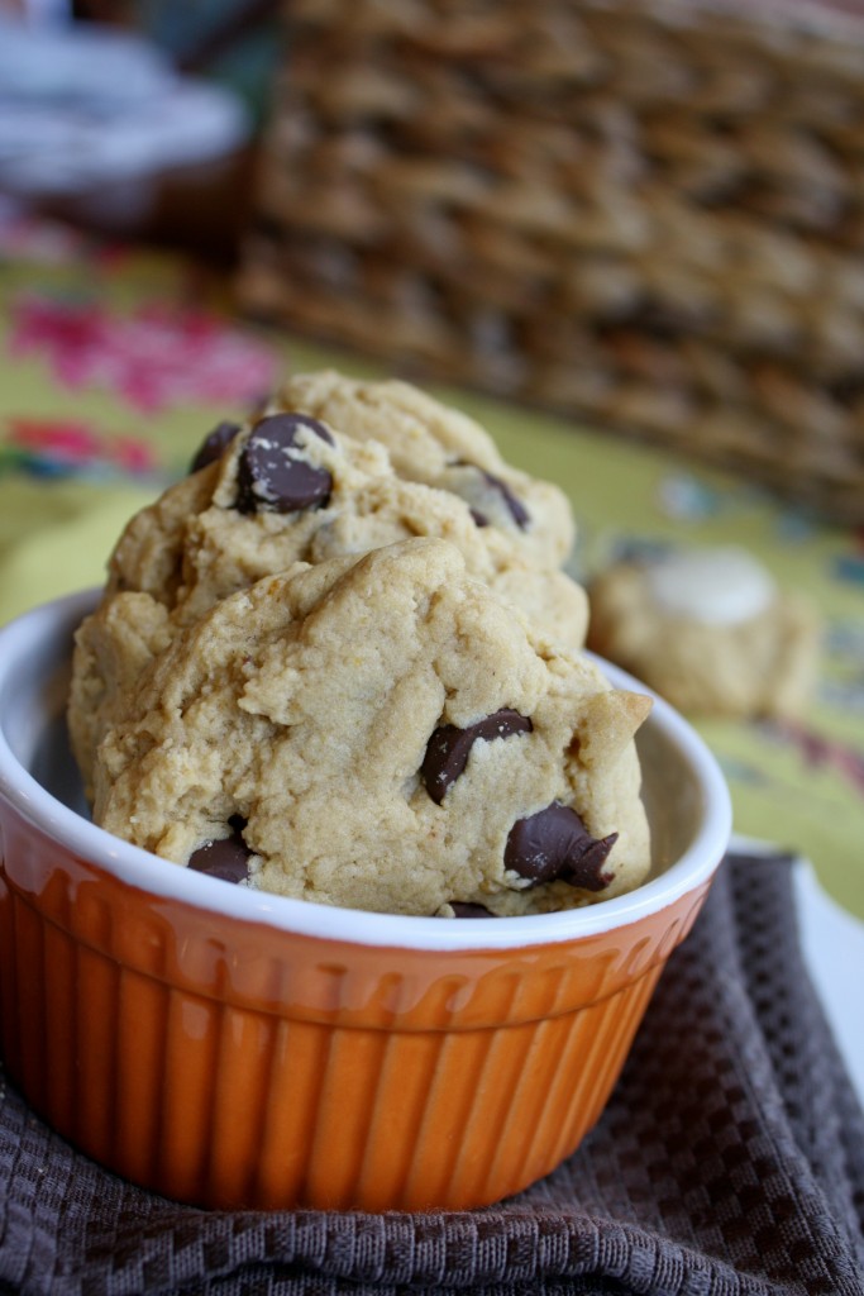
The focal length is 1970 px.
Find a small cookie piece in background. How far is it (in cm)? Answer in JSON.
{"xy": [707, 632], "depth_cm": 39.2}
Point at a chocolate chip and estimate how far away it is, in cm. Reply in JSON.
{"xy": [557, 849], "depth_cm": 23.6}
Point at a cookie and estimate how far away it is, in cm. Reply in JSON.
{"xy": [376, 744], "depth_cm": 23.3}
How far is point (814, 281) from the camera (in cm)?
44.3
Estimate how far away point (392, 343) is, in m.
0.490
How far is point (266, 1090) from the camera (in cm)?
23.7
